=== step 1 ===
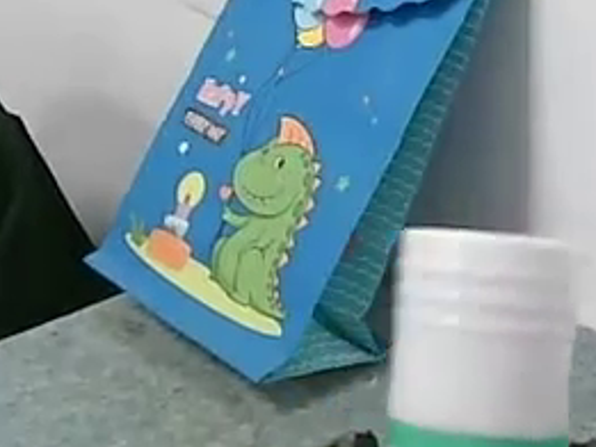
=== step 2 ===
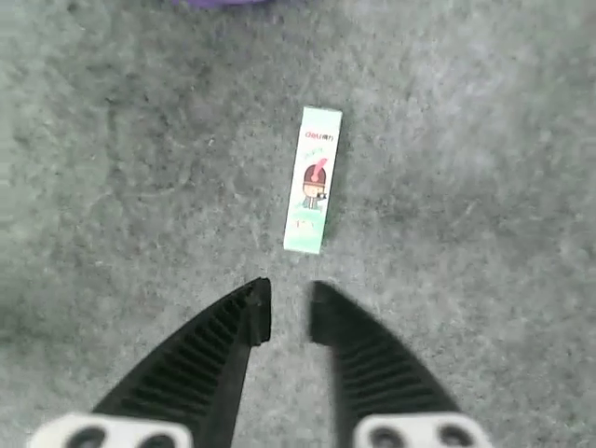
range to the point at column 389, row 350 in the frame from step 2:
101 mm
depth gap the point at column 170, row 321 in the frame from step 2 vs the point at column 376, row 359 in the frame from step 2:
103 mm
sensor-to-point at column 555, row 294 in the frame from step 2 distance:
200 mm
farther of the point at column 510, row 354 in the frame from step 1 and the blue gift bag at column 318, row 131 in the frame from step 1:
the blue gift bag at column 318, row 131 in the frame from step 1
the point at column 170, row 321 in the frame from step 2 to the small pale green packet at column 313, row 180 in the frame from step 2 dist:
96 mm
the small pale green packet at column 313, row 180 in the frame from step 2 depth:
185 mm
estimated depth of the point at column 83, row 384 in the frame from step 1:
544 mm
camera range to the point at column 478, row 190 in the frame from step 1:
575 mm
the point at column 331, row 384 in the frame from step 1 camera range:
511 mm
